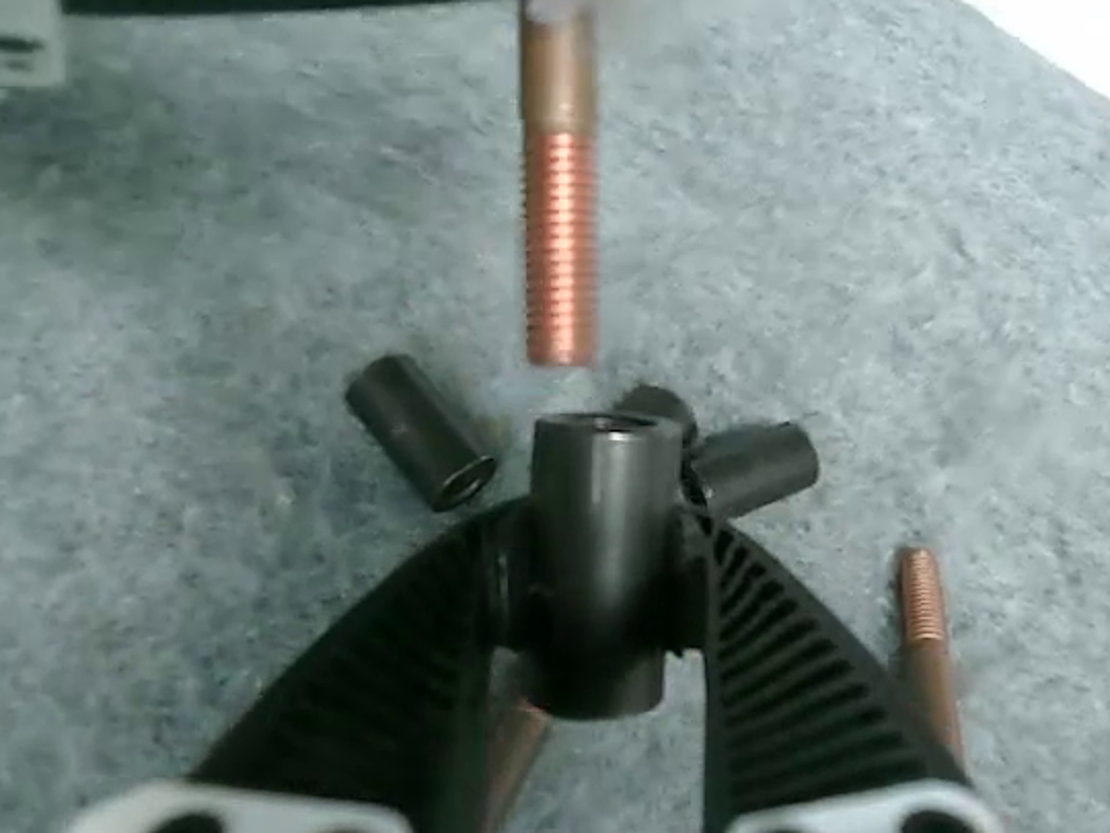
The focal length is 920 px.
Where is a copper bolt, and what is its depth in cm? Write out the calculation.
Pixel: (558, 52)
Edges: (557, 21), (562, 364)
Apparent size = √((562 − 557)² + (364 − 21)²) = 343 px
Real size ≈ 4.1 cm
Depth = focal length × real size / apparent size = 920 × 4.1 / 343 = 11.0 cm
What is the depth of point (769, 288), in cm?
27.5
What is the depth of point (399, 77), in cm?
28.4
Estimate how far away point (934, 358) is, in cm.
27.8
